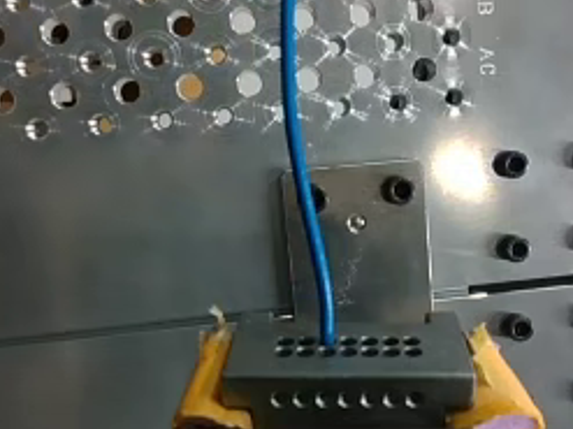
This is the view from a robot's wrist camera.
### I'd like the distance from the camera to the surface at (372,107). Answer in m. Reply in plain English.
About 0.242 m.

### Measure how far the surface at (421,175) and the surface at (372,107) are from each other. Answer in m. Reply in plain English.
Estimated: 0.029 m.

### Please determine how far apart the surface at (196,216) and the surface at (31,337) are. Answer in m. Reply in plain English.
0.070 m

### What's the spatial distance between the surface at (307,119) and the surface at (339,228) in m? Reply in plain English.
0.039 m

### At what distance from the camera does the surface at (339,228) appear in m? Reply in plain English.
Roughly 0.241 m.

